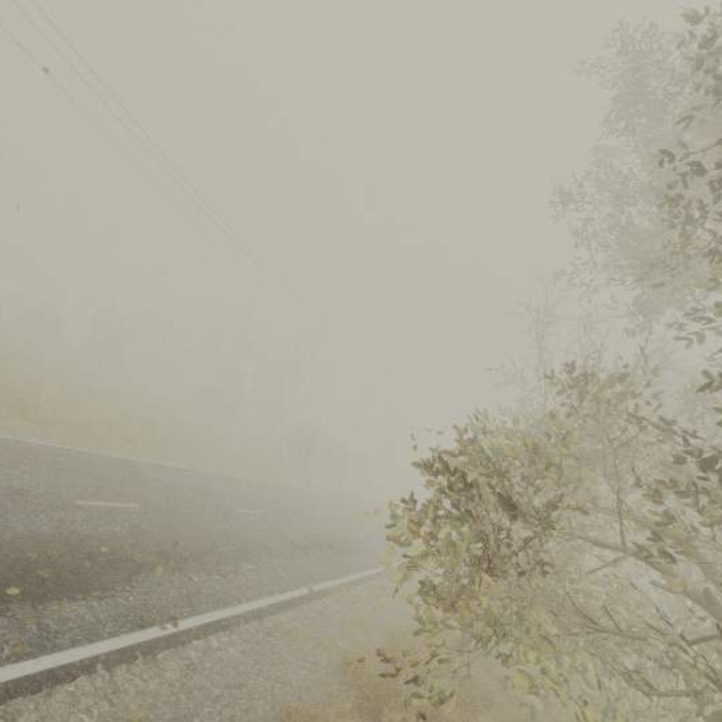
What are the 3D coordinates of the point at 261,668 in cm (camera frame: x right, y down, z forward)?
(-153, 470, 620)

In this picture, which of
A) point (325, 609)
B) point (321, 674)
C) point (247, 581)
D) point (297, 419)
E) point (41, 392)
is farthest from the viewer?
point (297, 419)

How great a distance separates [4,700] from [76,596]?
172 cm

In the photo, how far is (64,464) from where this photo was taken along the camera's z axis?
9.67m

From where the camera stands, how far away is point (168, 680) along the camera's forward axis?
508 centimetres

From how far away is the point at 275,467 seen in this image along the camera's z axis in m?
23.7

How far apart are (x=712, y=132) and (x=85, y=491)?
14552mm

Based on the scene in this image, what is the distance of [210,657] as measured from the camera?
588 centimetres

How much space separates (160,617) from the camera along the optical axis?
234 inches

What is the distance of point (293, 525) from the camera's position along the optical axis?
1378cm

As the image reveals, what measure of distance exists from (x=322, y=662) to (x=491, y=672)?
5.53 m

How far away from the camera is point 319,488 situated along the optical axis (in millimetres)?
25967

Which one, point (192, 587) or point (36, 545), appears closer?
point (36, 545)

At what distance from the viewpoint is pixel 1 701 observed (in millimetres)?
3781

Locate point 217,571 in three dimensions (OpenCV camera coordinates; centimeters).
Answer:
(-285, 418, 813)

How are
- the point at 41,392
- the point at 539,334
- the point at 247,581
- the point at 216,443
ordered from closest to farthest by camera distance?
the point at 247,581 < the point at 539,334 < the point at 41,392 < the point at 216,443

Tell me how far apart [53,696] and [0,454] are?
644 centimetres

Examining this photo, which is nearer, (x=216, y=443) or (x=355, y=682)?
(x=355, y=682)

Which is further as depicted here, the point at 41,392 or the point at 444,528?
the point at 41,392

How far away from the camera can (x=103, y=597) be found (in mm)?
5708
